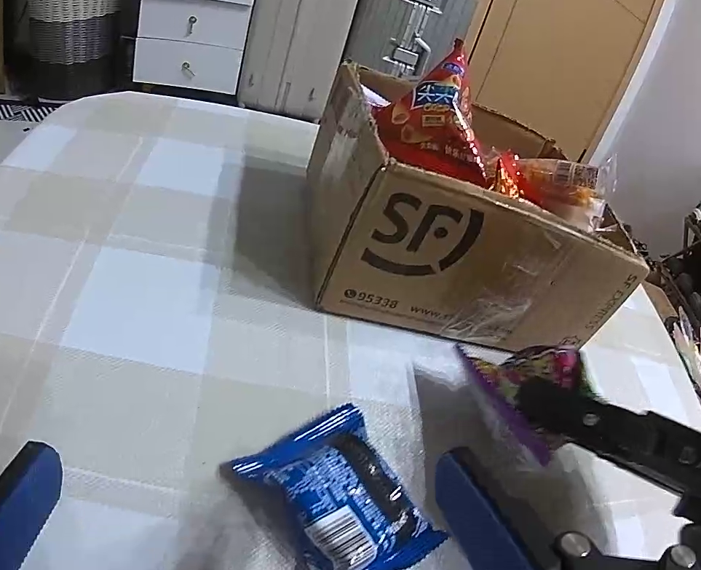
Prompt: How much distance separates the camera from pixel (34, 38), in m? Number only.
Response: 1.138

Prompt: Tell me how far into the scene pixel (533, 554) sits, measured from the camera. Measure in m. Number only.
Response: 0.071

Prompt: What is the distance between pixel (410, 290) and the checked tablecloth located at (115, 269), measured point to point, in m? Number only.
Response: 0.175

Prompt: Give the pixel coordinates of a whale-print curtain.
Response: not in frame

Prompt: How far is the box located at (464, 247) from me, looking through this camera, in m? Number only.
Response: 0.245

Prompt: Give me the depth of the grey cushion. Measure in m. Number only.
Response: not found

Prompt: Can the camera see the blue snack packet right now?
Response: yes

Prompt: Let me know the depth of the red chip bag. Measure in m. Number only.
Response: 0.262

